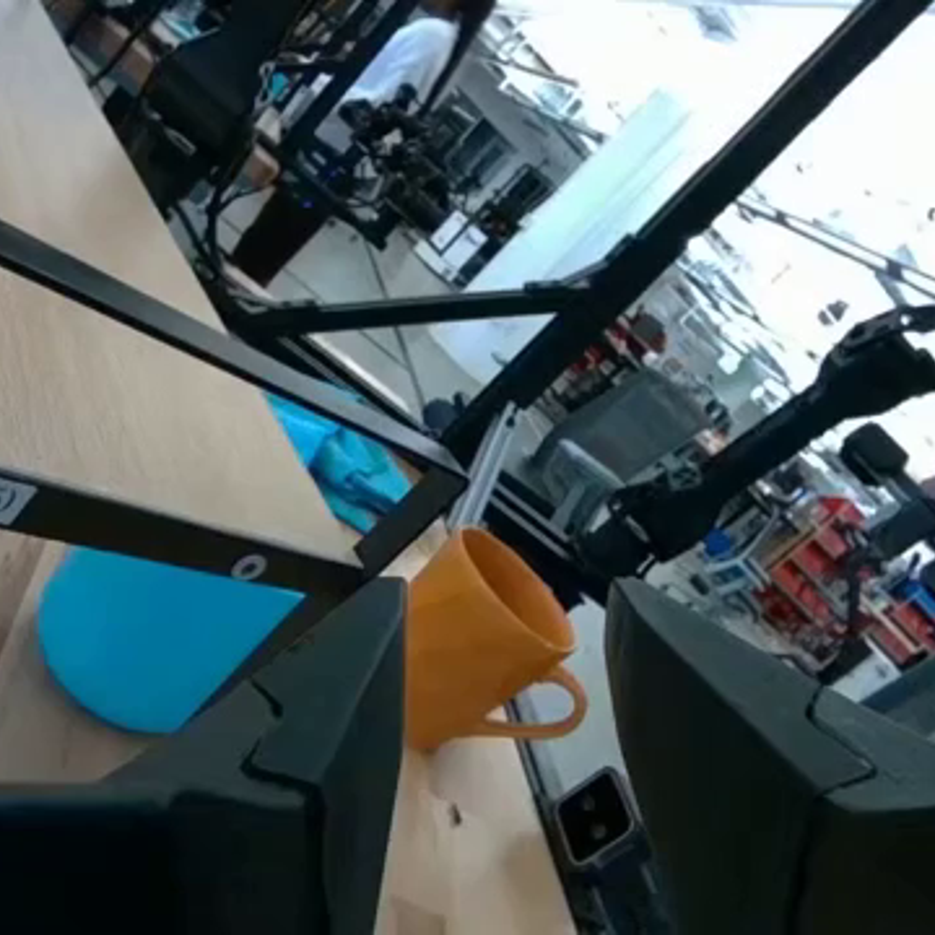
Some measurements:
vertical distance from gripper axis to the orange-brown mug (gripper frame)? Roughly is fine. Spell it out.

down: one hundred sixty millimetres

how far is the orange-brown mug in front of gripper along the direction its pointing
Roughly is fine. Spell it out.

two hundred seventy-five millimetres

